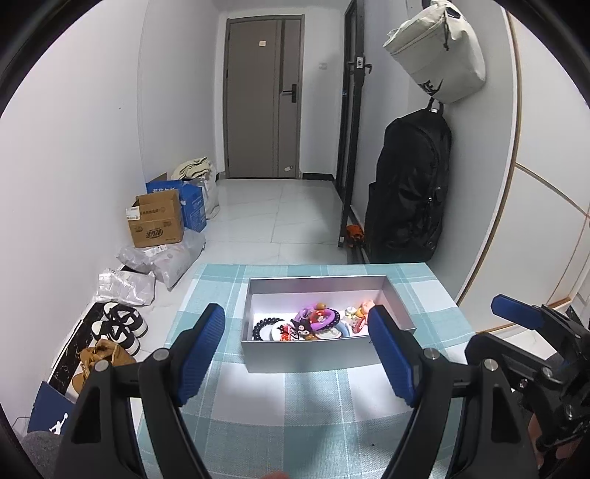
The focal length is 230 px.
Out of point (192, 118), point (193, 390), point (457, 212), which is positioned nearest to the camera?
point (193, 390)

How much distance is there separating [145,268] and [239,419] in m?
0.985

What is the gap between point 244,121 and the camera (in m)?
2.158

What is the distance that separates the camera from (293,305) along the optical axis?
0.982 feet

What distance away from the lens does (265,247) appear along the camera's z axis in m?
1.268

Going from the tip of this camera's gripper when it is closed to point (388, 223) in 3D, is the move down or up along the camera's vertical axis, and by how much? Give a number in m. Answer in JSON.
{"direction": "up", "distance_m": 0.108}

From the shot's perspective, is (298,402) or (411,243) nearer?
(298,402)

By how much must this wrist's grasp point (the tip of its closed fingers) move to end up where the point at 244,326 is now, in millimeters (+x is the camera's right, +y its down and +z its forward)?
(-50, 40, 83)

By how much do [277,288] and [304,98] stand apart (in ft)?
7.904

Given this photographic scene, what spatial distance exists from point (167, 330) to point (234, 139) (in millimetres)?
2195

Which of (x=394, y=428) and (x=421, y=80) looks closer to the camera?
(x=394, y=428)

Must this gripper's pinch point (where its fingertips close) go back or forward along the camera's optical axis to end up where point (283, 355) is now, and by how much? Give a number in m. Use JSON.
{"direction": "forward", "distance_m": 0.076}

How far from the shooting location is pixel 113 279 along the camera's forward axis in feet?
2.418

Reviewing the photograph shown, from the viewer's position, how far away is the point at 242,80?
6.180 ft

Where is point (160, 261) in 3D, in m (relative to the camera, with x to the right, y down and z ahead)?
(-0.610, 0.046, 0.899)

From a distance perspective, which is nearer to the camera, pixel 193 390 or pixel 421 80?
pixel 193 390

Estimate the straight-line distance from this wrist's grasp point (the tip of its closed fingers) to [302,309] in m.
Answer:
0.174

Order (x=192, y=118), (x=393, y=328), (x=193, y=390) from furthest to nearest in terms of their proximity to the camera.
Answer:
1. (x=192, y=118)
2. (x=393, y=328)
3. (x=193, y=390)

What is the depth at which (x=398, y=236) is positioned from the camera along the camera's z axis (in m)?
0.553

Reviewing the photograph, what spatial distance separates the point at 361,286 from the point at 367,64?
3.329 ft

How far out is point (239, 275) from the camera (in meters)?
0.375

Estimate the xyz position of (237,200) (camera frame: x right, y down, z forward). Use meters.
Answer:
(-0.498, -0.439, 1.886)

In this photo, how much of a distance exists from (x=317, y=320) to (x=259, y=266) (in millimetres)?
170

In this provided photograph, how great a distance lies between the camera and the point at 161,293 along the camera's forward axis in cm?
88.7

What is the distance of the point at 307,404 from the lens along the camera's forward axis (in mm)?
196

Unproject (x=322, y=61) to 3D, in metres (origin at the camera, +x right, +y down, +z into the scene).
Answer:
(0.288, -2.004, 1.766)

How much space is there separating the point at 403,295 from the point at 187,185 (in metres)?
1.373
